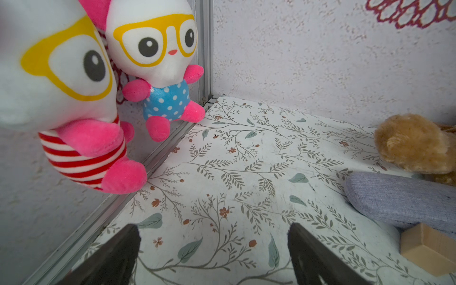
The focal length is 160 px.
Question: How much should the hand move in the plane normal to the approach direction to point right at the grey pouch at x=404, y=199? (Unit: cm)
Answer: 21.3 to the right, then 4.9 down

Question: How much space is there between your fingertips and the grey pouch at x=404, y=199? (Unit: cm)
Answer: 23.0

